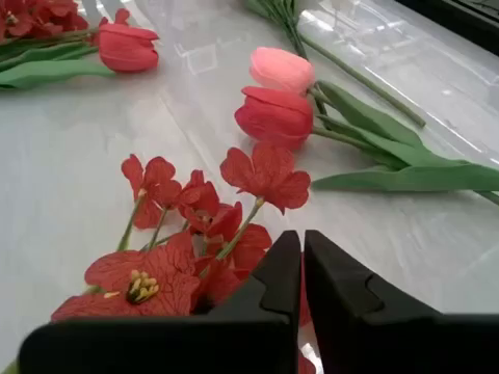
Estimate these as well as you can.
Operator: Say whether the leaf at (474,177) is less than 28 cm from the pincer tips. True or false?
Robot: true
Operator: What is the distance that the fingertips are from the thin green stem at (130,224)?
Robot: 9.5 cm
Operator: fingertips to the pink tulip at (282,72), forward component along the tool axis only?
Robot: 14.9 cm
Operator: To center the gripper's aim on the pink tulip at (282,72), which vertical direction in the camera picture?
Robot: up
